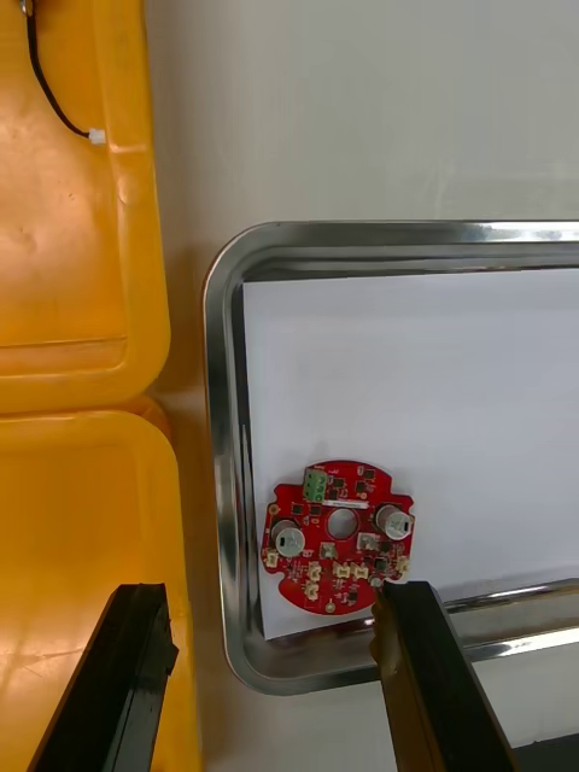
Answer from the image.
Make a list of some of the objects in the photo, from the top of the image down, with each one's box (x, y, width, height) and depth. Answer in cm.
- yellow plastic bin: [0, 0, 169, 413], 23.8 cm
- black cable: [27, 2, 62, 137], 20.9 cm
- silver metal tray: [204, 222, 375, 473], 30.1 cm
- white paper sheet: [245, 270, 334, 368], 28.5 cm
- yellow plastic bin: [0, 410, 200, 362], 25.4 cm
- red circuit board: [261, 461, 154, 154], 27.7 cm

